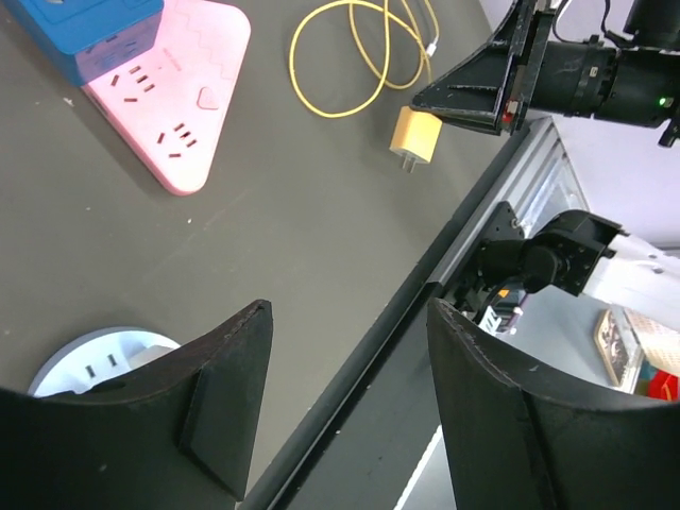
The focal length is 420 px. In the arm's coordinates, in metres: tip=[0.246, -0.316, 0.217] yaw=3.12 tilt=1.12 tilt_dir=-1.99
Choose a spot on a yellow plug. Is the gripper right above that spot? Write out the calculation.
Yellow plug: pixel (417, 132)
Where the gripper would land: (182, 304)
Offset right in the picture ≈ 0.191 m
Offset up in the picture ≈ 0.161 m
Picture right, in the arm's axes = (cos(yaw), sin(yaw)) = (cos(3.12), sin(3.12)) = (-1.000, 0.022)
Picture up, in the arm's axes = (-sin(yaw), cos(yaw)) = (-0.022, -1.000)
Move = offset right × picture right + offset up × picture up = 0.191 × (-1.000, 0.022) + 0.161 × (-0.022, -1.000) = (-0.195, -0.157) m
Target = tip + move = (0.246, -0.316) + (-0.195, -0.157) = (0.051, -0.473) m
Length of the move = √((-0.195)² + (-0.157)²) = 0.250 m
Lined up (within 0.02 m)? 0.250 ≥ 0.02, so no
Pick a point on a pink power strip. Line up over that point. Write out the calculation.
Pink power strip: pixel (166, 100)
Where the gripper would land: (182, 304)
Offset right in the picture ≈ -0.029 m
Offset up in the picture ≈ 0.133 m
Picture right, in the arm's axes = (cos(yaw), sin(yaw)) = (cos(3.12), sin(3.12)) = (-1.000, 0.022)
Picture up, in the arm's axes = (-sin(yaw), cos(yaw)) = (-0.022, -1.000)
Move = offset right × picture right + offset up × picture up = -0.029 × (-1.000, 0.022) + 0.133 × (-0.022, -1.000) = (0.026, -0.134) m
Target = tip + move = (0.246, -0.316) + (0.026, -0.134) = (0.272, -0.450) m
Length of the move = √(0.026² + (-0.134)²) = 0.136 m
Already lined up (within 0.02 m)? 0.136 ≥ 0.02, so no
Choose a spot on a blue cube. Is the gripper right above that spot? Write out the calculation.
Blue cube: pixel (88, 37)
Where the gripper would land: (182, 304)
Offset right in the picture ≈ -0.078 m
Offset up in the picture ≈ 0.128 m
Picture right, in the arm's axes = (cos(yaw), sin(yaw)) = (cos(3.12), sin(3.12)) = (-1.000, 0.022)
Picture up, in the arm's axes = (-sin(yaw), cos(yaw)) = (-0.022, -1.000)
Move = offset right × picture right + offset up × picture up = -0.078 × (-1.000, 0.022) + 0.128 × (-0.022, -1.000) = (0.075, -0.130) m
Target = tip + move = (0.246, -0.316) + (0.075, -0.130) = (0.321, -0.446) m
Length of the move = √(0.075² + (-0.130)²) = 0.150 m
Lined up (within 0.02 m)? 0.150 ≥ 0.02, so no
